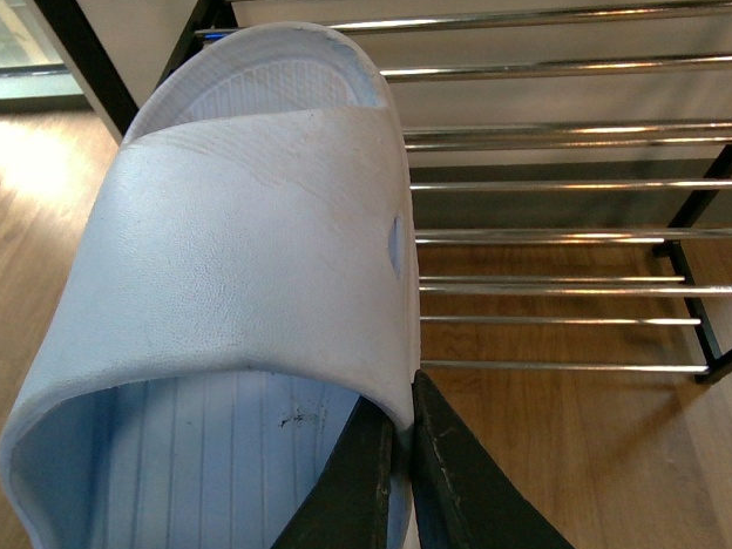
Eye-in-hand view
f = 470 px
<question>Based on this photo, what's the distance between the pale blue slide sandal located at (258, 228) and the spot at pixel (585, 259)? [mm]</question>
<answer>About 621 millimetres</answer>
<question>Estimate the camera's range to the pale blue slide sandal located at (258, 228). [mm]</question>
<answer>About 87 millimetres</answer>
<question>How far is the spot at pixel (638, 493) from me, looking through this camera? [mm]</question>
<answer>About 477 millimetres</answer>
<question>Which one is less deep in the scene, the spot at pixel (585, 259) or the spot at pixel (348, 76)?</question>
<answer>The spot at pixel (348, 76)</answer>
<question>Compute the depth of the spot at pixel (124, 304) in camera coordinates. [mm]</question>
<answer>About 79 millimetres</answer>
